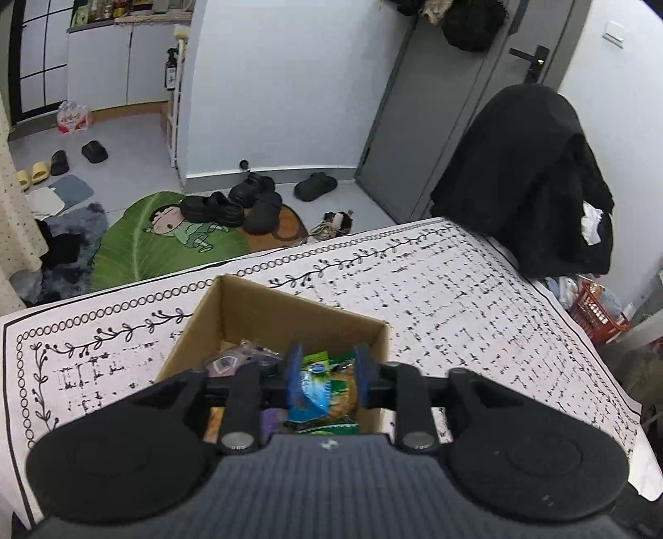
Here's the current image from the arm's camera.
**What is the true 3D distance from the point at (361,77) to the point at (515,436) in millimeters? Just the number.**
1461

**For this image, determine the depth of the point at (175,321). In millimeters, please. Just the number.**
296

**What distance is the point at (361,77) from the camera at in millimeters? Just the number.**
1176

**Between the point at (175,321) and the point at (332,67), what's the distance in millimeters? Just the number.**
1221

